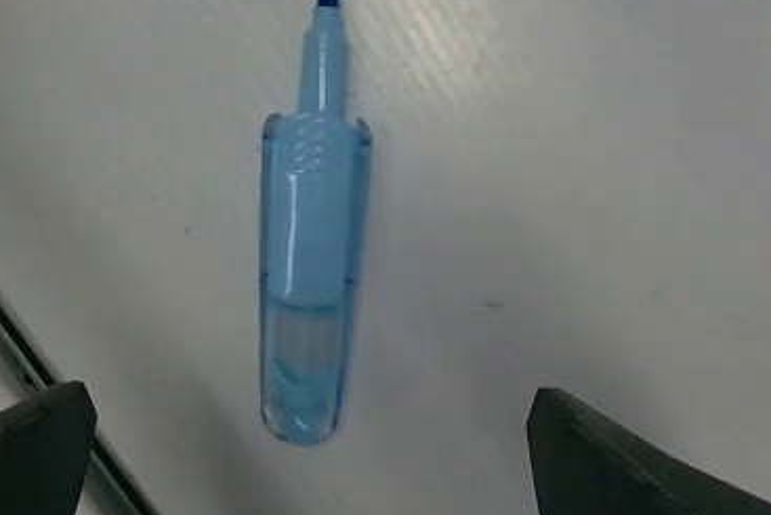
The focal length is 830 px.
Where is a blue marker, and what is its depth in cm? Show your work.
Pixel: (316, 154)
Edges: (262, 213), (365, 217)
Apparent span = √((365 − 262)² + (217 − 213)²) = 103 px
Physical span ≈ 2.6 cm
Distance = focal length × physical span ÷ apparent span = 830 × 2.6 ÷ 103 = 21.0 cm
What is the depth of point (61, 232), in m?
0.222
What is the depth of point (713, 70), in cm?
19.8
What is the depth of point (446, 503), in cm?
22.2
